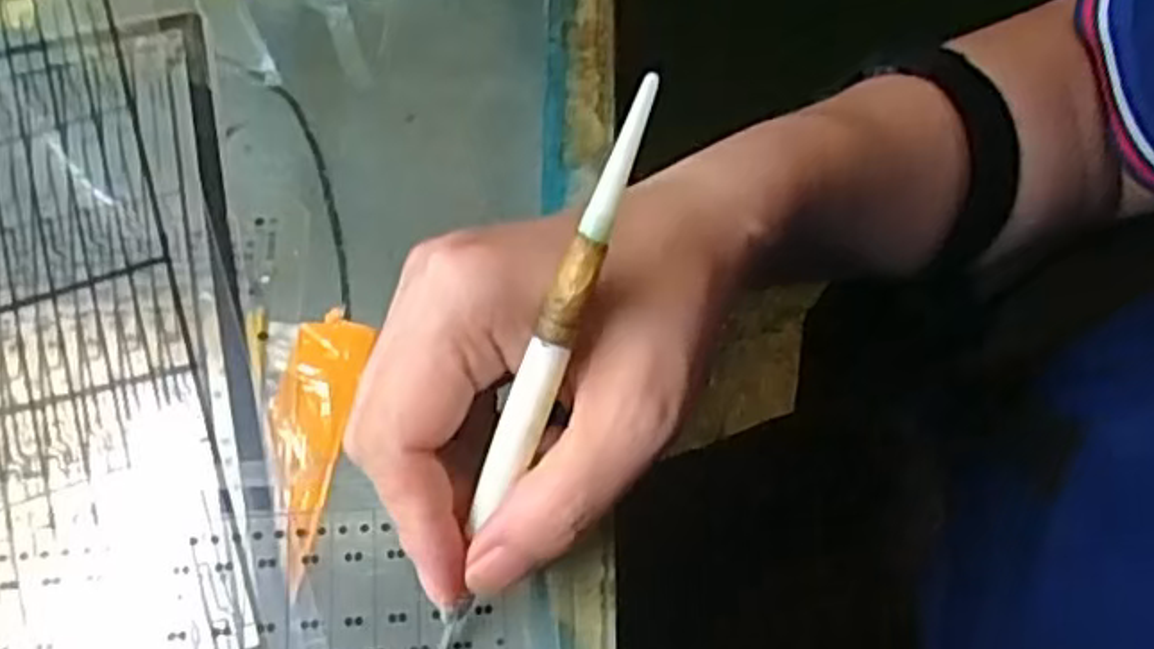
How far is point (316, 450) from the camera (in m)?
0.277
